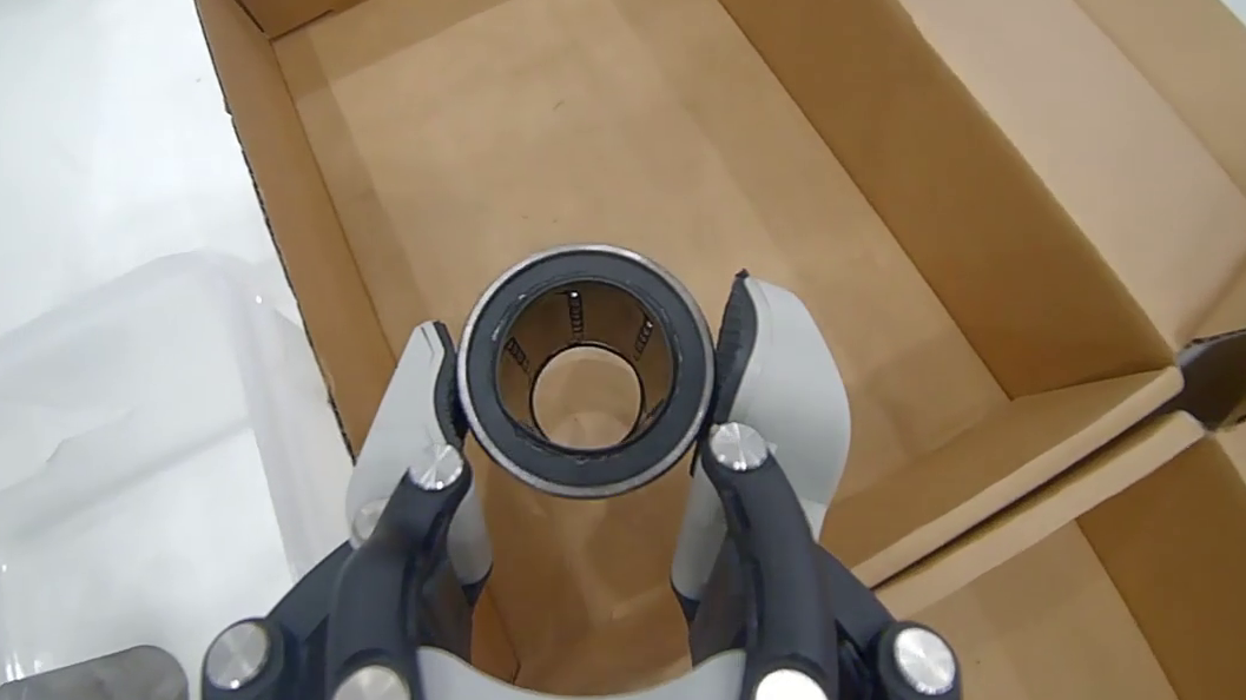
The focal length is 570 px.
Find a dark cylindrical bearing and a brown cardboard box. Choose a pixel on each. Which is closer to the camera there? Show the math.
Dark cylindrical bearing: at (623, 288), depth: about 11.8 cm
Brown cardboard box: at (1162, 629), depth: about 17.1 cm
Depths: 11.8 < 17.1
Answer: dark cylindrical bearing
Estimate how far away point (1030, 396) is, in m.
0.192
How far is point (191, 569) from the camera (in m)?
0.209
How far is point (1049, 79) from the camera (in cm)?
19.3
